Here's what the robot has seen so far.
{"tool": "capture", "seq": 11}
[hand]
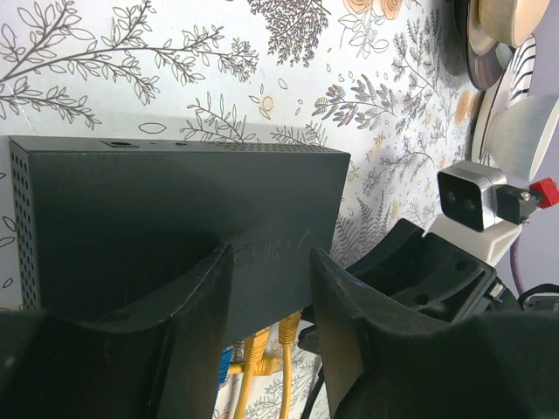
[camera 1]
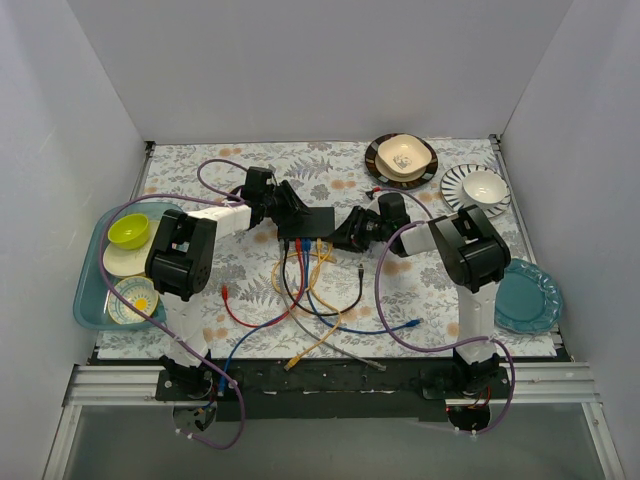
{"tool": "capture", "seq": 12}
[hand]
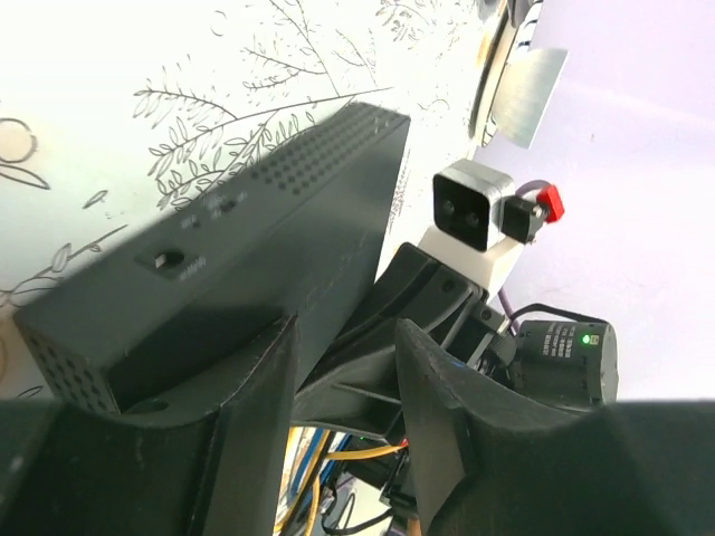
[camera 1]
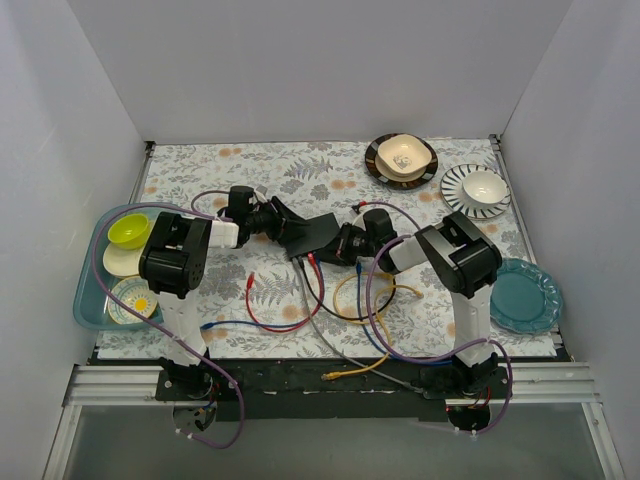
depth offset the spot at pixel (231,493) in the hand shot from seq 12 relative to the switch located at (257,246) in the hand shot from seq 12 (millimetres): -45
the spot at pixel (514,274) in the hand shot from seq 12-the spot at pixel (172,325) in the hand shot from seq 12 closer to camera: spot at pixel (172,325) in the hand shot from seq 12
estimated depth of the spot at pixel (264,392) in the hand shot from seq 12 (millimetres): 93
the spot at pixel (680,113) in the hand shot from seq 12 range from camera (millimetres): 587
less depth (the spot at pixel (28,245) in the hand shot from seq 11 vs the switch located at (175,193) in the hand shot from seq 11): spot at pixel (28,245) in the hand shot from seq 11
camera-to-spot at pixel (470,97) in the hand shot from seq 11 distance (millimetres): 406
